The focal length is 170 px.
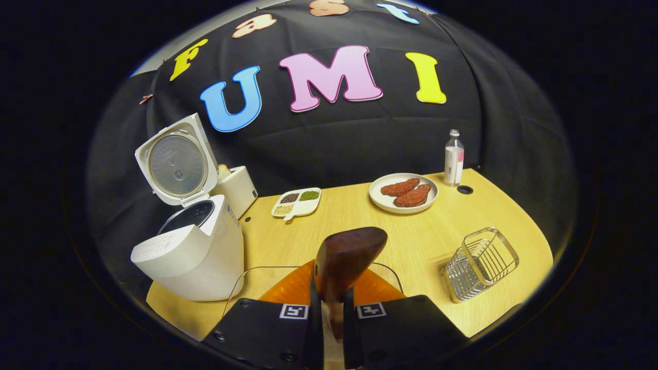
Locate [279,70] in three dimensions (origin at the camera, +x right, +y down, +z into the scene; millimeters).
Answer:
(-200, -532, 468)

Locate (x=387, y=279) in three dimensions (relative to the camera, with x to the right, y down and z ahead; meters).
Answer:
(0.097, 0.173, 0.228)

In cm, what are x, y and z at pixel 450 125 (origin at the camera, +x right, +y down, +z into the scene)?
(54.3, -32.7, 54.3)

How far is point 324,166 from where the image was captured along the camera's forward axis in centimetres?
66.5

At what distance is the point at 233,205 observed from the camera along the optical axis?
50.3 cm

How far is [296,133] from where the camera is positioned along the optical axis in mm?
605

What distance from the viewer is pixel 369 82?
49.4 centimetres

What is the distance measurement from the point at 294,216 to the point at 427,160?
60.1cm

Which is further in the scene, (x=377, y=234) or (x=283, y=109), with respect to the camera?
(x=283, y=109)

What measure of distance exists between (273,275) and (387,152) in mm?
611

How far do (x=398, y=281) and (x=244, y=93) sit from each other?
0.818 m

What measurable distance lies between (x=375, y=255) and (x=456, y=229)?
0.334 metres

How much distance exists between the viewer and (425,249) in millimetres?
261

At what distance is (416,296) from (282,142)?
0.668 m

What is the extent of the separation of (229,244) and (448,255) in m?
0.423

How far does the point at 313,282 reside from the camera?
0.096 metres

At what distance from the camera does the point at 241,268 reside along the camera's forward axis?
26.5 centimetres

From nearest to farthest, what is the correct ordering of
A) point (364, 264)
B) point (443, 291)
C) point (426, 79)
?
point (364, 264), point (443, 291), point (426, 79)

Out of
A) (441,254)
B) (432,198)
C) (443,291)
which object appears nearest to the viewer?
(443,291)

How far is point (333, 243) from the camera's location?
7.1cm

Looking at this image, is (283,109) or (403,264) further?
(283,109)

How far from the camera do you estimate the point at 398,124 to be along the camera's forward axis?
56.7 cm

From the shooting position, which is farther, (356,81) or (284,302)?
(356,81)
